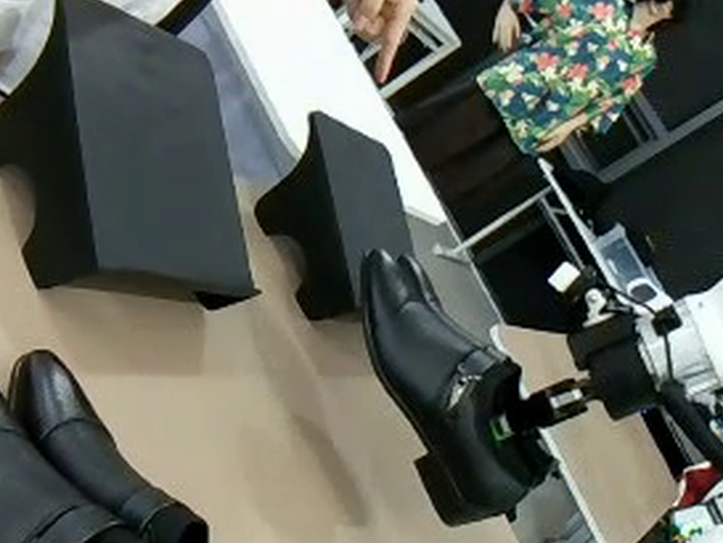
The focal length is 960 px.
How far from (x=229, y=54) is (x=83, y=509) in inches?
40.98

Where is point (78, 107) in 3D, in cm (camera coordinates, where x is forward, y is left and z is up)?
(71.0, 21.7, 12.8)

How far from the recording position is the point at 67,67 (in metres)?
0.715

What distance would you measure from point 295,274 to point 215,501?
41.4 cm

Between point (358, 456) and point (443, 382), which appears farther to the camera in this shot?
point (358, 456)

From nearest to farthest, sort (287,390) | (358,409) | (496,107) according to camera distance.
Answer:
1. (287,390)
2. (358,409)
3. (496,107)

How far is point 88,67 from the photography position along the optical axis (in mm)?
737

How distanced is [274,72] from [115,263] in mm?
829

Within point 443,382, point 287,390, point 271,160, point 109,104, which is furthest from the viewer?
point 271,160

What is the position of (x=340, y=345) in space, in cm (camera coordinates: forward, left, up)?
(110.5, 2.5, -8.5)

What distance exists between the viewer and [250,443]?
2.716 feet

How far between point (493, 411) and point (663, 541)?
1529 mm

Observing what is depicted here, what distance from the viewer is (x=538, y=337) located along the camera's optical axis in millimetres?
2315

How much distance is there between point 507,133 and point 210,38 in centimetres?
186.9

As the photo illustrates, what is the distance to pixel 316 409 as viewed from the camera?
0.972m

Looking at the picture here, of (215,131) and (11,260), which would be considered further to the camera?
(215,131)

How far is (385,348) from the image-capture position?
0.878m

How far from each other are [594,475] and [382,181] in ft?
3.793

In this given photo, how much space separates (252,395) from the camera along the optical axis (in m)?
0.880

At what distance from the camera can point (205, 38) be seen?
4.742 feet

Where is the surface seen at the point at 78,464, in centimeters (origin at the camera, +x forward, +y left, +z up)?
(55.2, 17.1, -11.3)

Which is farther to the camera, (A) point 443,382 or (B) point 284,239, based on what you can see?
(B) point 284,239

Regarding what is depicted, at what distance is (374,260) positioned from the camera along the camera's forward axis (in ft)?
3.021
